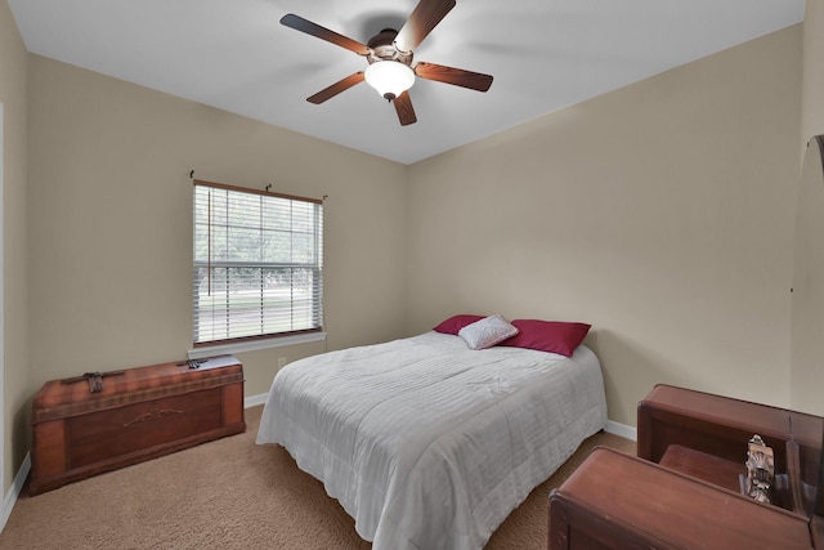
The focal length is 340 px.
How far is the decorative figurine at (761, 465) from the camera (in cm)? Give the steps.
Endpoints: (759, 435), (760, 502)
Real span ≈ 20.5 cm
Span in the image = √((760 - 759)² + (502 - 435)²) = 67 px
Distance = focal length × real span / span in the image = 340 × 20.5 / 67 = 104.0 cm
